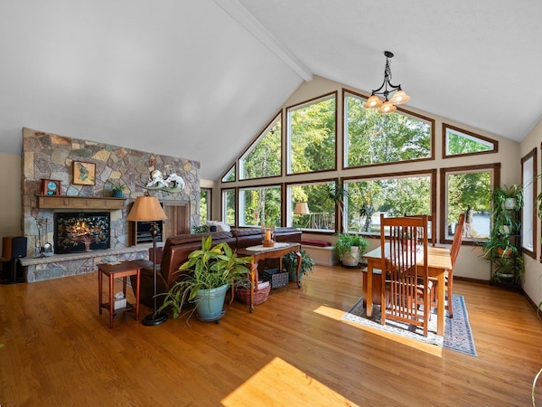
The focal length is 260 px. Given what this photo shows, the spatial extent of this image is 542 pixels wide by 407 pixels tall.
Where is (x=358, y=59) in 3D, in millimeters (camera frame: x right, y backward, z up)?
(1258, -3722, 2081)

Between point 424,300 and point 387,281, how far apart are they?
0.42m

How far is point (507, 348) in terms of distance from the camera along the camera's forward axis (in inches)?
91.4

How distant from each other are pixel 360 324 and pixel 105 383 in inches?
93.1

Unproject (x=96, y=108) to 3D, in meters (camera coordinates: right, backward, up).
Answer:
(-3.32, -4.88, 1.79)

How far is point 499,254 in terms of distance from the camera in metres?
4.12

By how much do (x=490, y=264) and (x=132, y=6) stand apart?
269 inches

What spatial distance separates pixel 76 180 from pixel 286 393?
5.65 m

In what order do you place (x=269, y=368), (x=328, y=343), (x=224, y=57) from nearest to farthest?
(x=269, y=368)
(x=328, y=343)
(x=224, y=57)

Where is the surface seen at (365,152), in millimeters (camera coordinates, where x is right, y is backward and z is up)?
(2184, -5958, 1181)

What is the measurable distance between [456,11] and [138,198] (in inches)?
132

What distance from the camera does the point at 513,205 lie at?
399 cm

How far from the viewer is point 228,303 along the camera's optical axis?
3.38 m

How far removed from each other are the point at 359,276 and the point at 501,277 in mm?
2140

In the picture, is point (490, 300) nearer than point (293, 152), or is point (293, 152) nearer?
point (490, 300)

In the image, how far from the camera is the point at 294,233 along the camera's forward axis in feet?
16.1

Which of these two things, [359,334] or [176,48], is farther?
[176,48]

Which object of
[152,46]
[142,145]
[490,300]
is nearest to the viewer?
[490,300]

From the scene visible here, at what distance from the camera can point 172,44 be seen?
439 cm

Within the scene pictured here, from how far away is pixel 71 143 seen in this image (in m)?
5.24

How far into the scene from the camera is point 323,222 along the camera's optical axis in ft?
21.6

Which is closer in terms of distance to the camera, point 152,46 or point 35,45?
point 35,45

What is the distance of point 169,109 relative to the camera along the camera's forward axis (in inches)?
221
